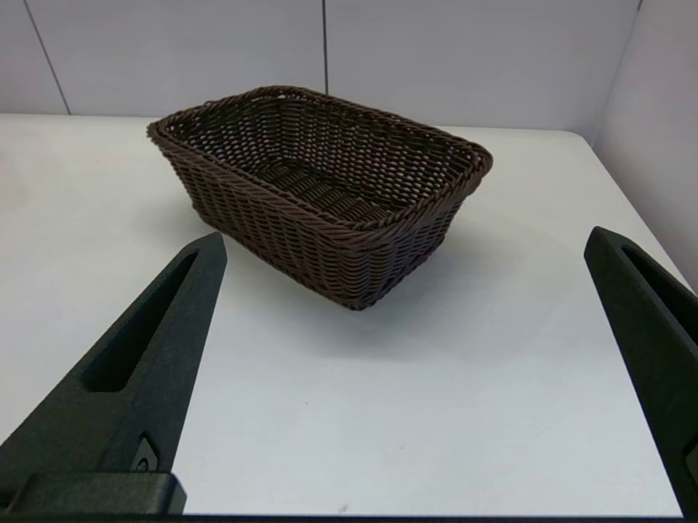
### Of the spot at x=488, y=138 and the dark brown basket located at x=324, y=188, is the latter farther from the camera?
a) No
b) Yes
a)

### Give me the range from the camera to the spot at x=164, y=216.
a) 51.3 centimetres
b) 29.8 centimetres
a)

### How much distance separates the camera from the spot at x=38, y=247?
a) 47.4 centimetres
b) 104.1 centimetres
a)

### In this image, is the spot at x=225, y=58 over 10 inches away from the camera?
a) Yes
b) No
a)

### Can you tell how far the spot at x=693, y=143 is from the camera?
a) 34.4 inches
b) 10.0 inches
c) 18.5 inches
c)

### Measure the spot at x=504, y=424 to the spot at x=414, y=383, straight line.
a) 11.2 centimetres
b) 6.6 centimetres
b)

